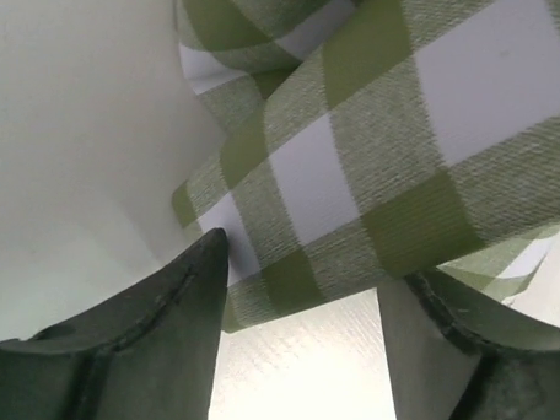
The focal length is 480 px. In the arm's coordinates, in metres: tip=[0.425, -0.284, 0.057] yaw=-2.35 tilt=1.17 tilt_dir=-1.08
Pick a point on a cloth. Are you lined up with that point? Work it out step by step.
Cloth: pixel (497, 92)
Going straight down, the gripper lands at: (299, 242)
Gap right in the picture: about -0.012 m, ignoring height (the point only appears right of the landing spot because of the viewpoint)
Gap up in the picture: about 0.019 m
Picture right, in the arm's axes = (cos(yaw), sin(yaw)) = (cos(-2.35), sin(-2.35)) = (-0.703, -0.711)
Picture up, in the arm's axes = (-sin(yaw), cos(yaw)) = (0.711, -0.703)
Move = gap right * picture right + gap up * picture up = -0.012 * (-0.703, -0.711) + 0.019 * (0.711, -0.703) = (0.022, -0.005) m
Goal = tip + move = (0.425, -0.284) + (0.022, -0.005) = (0.447, -0.289) m
Distance to move = sqrt(0.022^2 + (-0.005)^2) = 0.023 m
Lined up (within 0.02 m)? 0.023 >= 0.02, so no
